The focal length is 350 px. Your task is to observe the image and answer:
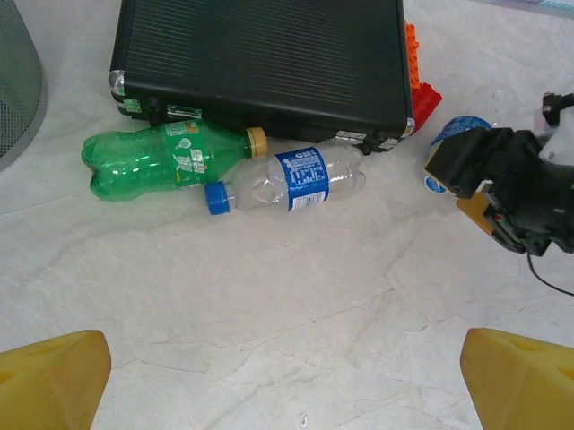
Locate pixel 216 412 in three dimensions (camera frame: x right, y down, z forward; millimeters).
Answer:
(-58, 174, 310)

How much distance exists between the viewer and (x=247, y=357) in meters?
0.328

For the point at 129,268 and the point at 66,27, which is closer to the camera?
the point at 129,268

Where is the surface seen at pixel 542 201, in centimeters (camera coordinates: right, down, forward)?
(19.4, -1.1, 25.9)

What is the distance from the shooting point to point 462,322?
0.394 m

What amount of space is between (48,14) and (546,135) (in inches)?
19.36

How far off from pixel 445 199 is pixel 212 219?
28.2 centimetres

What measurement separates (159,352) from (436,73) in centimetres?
48.0

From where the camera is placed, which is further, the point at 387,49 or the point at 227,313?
the point at 387,49

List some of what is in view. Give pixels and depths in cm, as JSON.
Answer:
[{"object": "blue label", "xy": [290, 180], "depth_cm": 32.2}, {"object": "green bottle", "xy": [167, 159], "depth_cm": 29.7}, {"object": "black case", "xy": [260, 58], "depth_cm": 33.7}]

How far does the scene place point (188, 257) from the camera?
0.337 meters

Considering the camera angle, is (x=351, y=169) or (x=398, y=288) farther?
(x=398, y=288)

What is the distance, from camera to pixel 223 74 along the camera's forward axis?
1.060 feet

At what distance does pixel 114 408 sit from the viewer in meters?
0.292

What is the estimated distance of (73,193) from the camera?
32.5cm

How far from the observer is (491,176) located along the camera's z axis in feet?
0.942

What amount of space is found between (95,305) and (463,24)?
0.603 metres

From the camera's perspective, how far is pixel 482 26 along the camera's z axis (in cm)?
52.7
